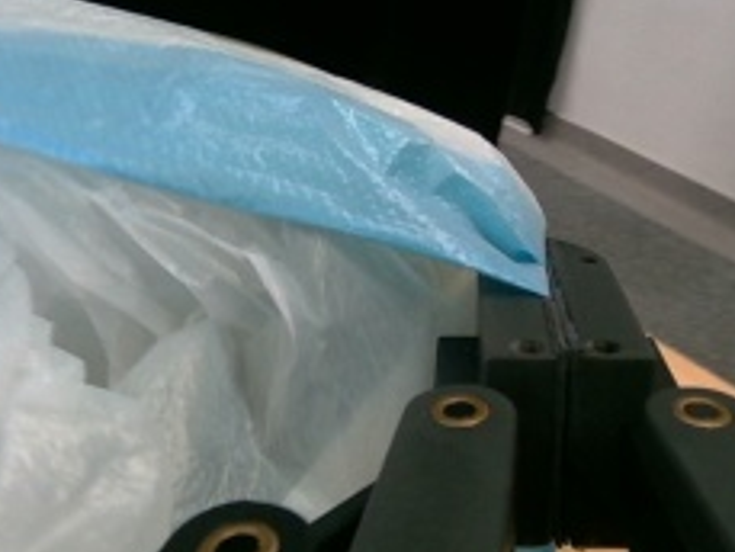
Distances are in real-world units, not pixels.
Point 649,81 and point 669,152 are 0.18 metres apart.
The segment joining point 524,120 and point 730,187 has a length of 0.60 metres.
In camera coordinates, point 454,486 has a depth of 0.06 metres.
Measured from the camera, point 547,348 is 0.08 metres away.
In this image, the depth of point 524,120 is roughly 1.92 metres.
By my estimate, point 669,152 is 1.67 metres from the camera.
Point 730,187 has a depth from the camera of 1.59 metres.
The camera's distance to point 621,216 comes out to 1.64 metres.
